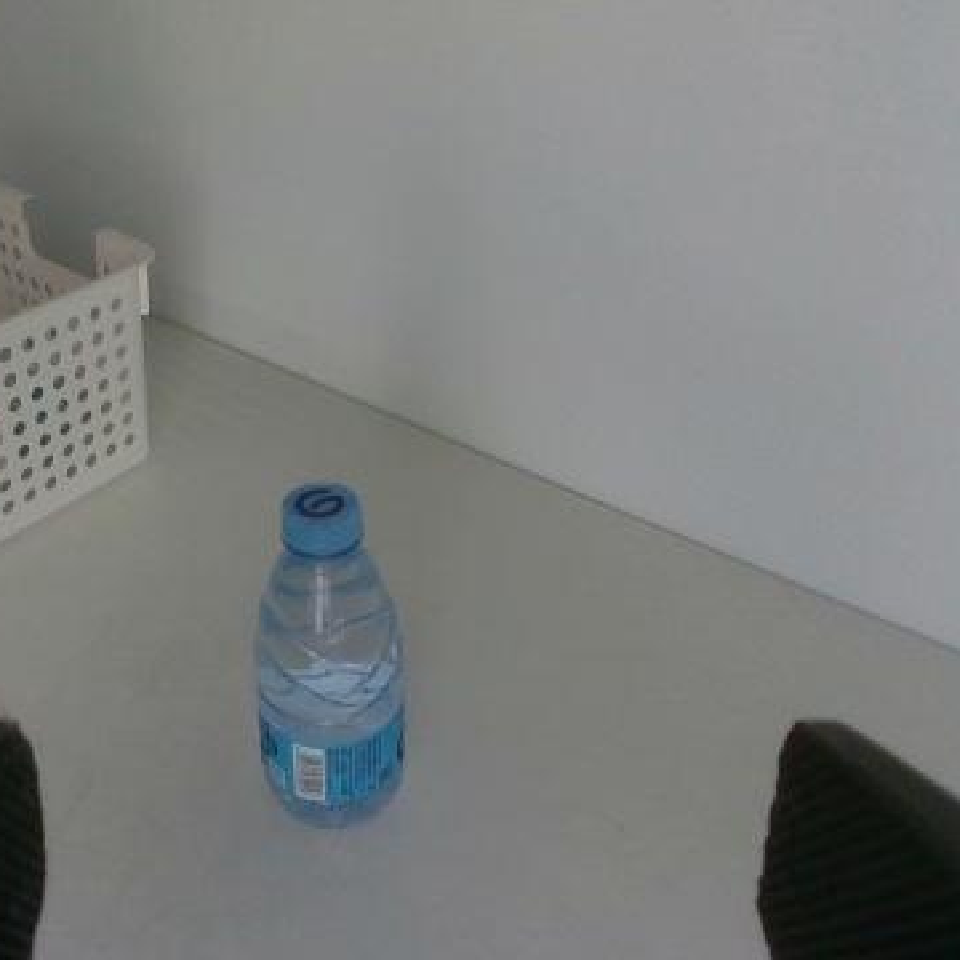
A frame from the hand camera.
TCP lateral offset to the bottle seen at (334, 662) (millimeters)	left 10
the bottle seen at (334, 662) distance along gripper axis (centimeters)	31.9
